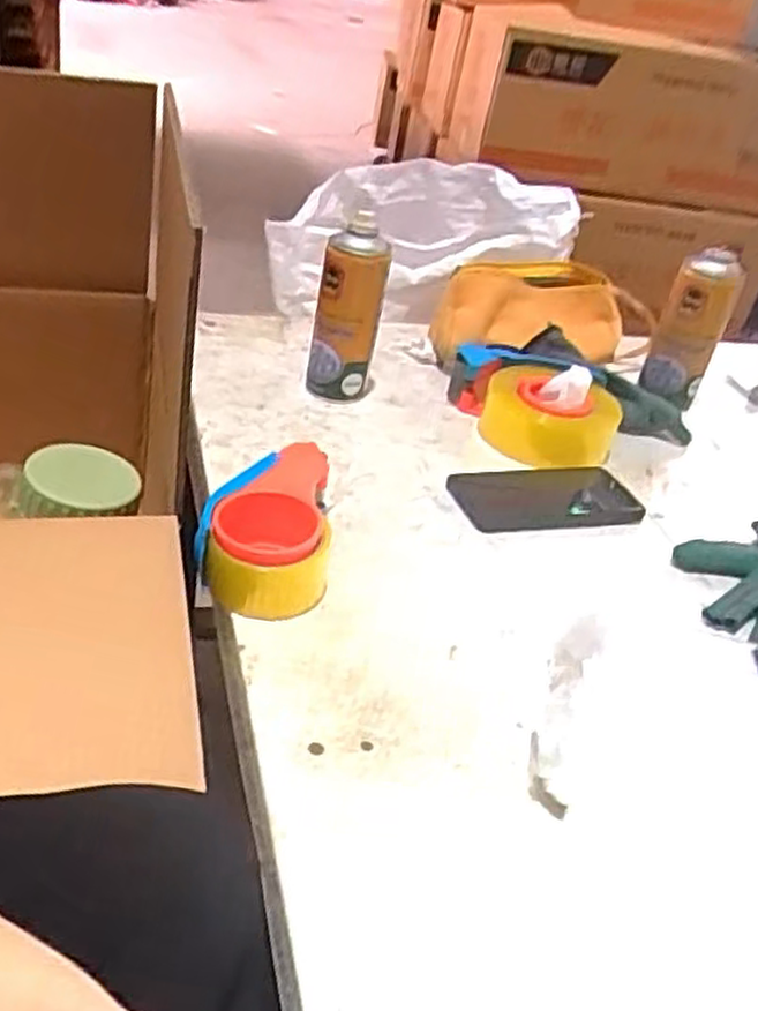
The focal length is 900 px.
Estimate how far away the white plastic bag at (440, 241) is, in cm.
122.7
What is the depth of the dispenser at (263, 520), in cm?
68.5
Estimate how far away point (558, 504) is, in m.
0.819
